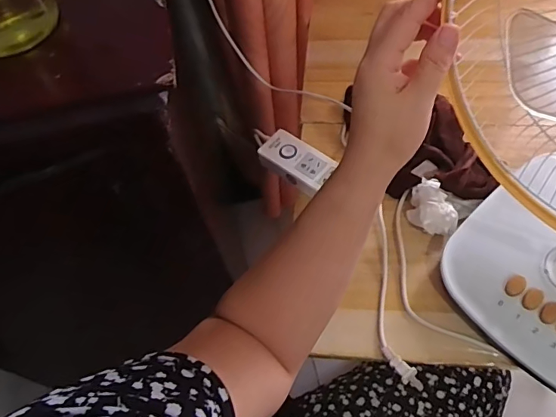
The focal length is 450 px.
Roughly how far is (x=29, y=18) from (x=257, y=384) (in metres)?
0.34

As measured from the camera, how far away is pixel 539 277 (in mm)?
480

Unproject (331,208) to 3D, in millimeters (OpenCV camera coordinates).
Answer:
(42, 0, 351)

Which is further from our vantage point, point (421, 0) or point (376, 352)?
point (376, 352)

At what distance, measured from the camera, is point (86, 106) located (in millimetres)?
347

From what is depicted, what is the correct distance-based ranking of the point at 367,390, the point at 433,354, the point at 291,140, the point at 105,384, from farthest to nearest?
1. the point at 291,140
2. the point at 367,390
3. the point at 433,354
4. the point at 105,384

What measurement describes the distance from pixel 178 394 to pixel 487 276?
1.191 ft

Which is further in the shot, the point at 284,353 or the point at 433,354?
the point at 433,354

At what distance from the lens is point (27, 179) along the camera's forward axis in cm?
43.4

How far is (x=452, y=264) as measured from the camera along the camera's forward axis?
51.8 centimetres

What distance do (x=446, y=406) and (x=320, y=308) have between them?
0.916 feet

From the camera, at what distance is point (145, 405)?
0.27 meters

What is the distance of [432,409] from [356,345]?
13.0cm

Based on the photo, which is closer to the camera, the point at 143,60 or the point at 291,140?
the point at 143,60

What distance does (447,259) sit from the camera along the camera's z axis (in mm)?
524

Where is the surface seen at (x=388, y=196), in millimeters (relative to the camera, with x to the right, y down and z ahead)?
(152, -16, 613)

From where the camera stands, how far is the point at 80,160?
0.41m

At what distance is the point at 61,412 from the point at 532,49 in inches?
15.75

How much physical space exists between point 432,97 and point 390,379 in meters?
0.39

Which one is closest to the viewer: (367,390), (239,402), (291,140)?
(239,402)

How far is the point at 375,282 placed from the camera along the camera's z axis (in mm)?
561

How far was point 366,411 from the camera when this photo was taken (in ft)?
1.80

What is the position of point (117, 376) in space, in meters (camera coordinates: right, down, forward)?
(-0.105, 0.110, 0.302)
